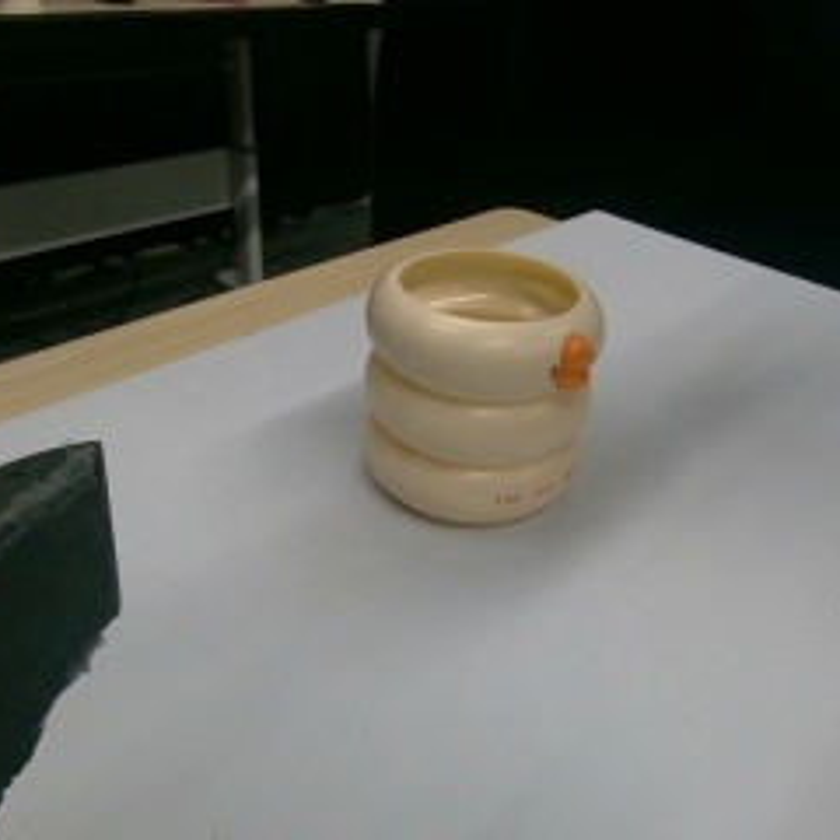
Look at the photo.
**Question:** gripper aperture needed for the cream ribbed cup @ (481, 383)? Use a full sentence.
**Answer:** The width of the cream ribbed cup @ (481, 383) is 9 centimeters.

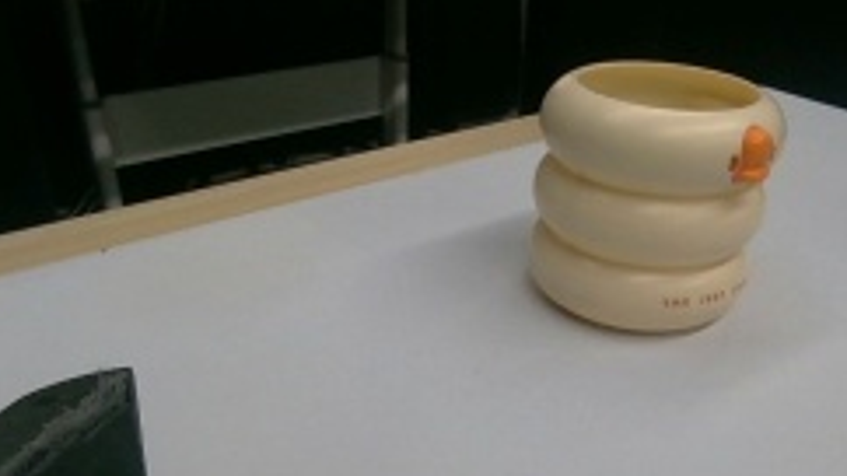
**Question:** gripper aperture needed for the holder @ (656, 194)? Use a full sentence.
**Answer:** The width of the holder @ (656, 194) is 10 centimeters.

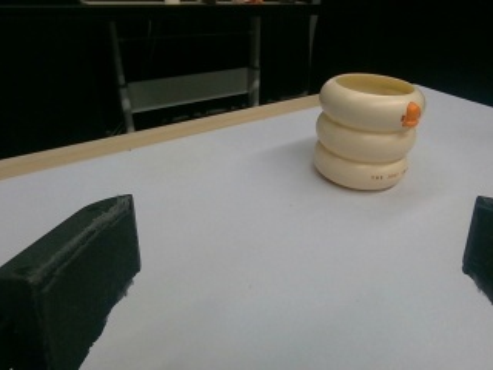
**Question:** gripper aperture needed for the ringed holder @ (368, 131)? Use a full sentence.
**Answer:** The width of the ringed holder @ (368, 131) is 10 centimeters.

